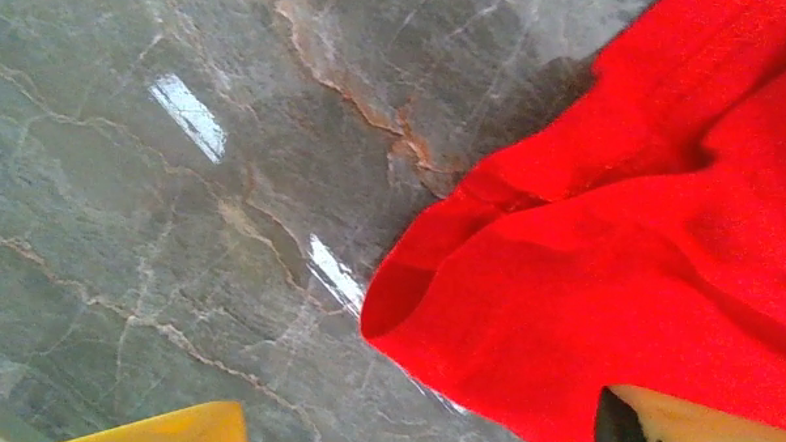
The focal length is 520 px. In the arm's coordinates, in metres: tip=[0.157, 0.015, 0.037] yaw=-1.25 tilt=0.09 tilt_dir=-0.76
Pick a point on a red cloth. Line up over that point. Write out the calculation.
Red cloth: at (646, 243)
Going straight down, the gripper lands at: (409, 329)
Gap right in the image ≈ 0.052 m
Gap up in the image ≈ 0.018 m
Image right, in the arm's axes = (cos(yaw), sin(yaw)) = (cos(-1.25), sin(-1.25)) = (0.315, -0.949)
Image up, in the arm's axes = (-sin(yaw), cos(yaw)) = (0.949, 0.315)
Move = gap right × image right + gap up × image up = 0.052 × (0.315, -0.949) + 0.018 × (0.949, 0.315) = (0.033, -0.044) m
Goal = tip + move = (0.157, 0.015) + (0.033, -0.044) = (0.190, -0.029) m
Distance to move = √(0.033² + (-0.044)²) = 0.055 m
Lined up already (within 0.02 m)? 0.055 ≥ 0.02, so no
